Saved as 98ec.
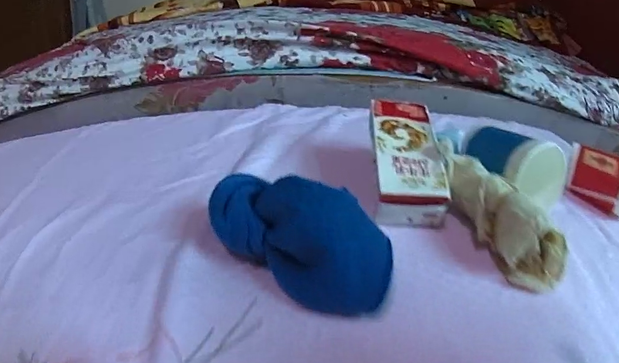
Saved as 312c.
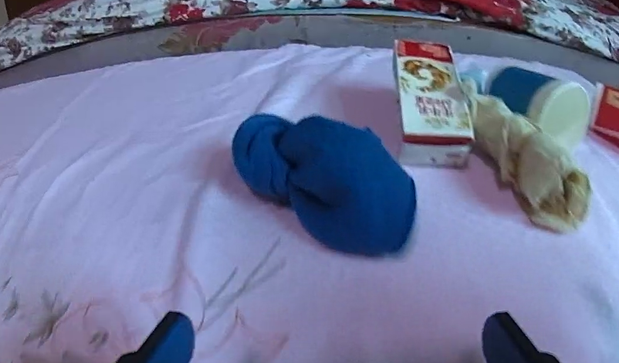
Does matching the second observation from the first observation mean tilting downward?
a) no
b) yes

b

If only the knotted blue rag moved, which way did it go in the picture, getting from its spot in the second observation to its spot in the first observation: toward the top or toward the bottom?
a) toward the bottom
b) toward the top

a

